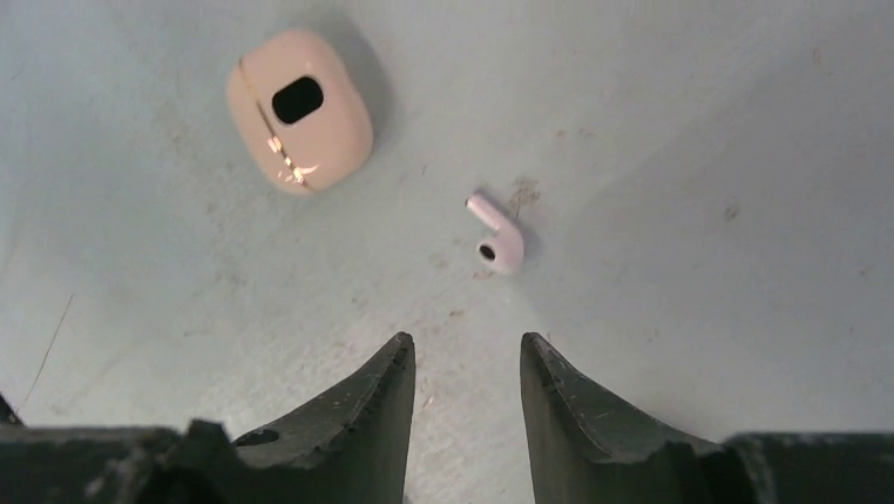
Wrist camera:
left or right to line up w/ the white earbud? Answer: Right
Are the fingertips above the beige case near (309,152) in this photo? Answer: No
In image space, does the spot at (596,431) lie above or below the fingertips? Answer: Below
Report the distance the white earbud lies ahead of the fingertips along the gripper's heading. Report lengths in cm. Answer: 3.8cm
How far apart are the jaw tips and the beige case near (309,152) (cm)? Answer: 8.6cm
